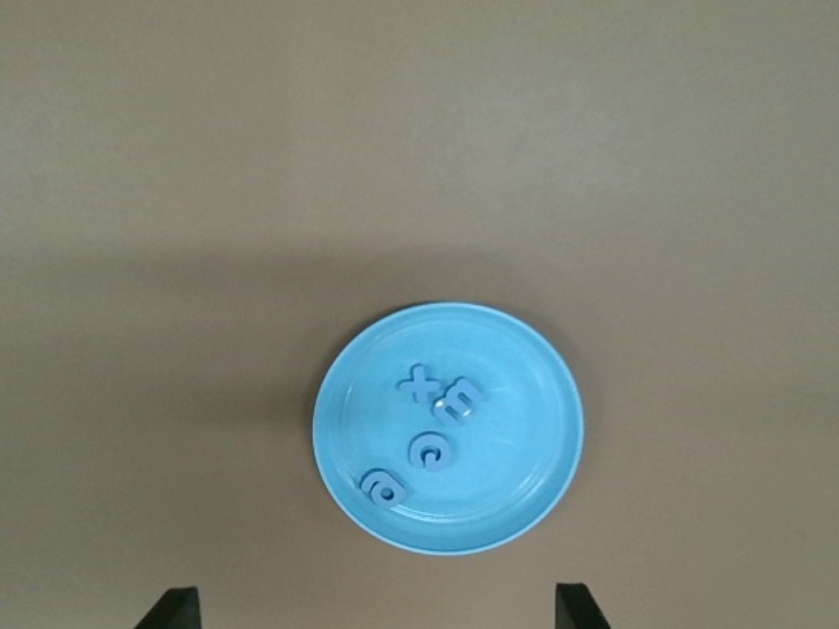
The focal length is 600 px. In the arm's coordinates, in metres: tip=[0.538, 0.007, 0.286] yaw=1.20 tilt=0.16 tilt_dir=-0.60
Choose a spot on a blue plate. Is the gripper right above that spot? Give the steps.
Blue plate: pixel (450, 411)
Spot straight below the gripper: (413, 351)
Error right in the picture ~ 0.028 m
Error up in the picture ~ -0.047 m
Picture right, in the arm's axes = (cos(yaw), sin(yaw)) = (cos(1.20), sin(1.20)) = (0.362, 0.932)
Picture up, in the arm's axes = (-sin(yaw), cos(yaw)) = (-0.932, 0.362)
Move = error right * picture right + error up * picture up = 0.028 * (0.362, 0.932) + (-0.047) * (-0.932, 0.362) = (0.054, 0.009) m
Goal = tip + move = (0.538, 0.007) + (0.054, 0.009) = (0.592, 0.016) m
Length of the move = sqrt(0.054**2 + 0.009**2) = 0.055 m
Lined up (within 0.02 m)? 0.055 >= 0.02, so no
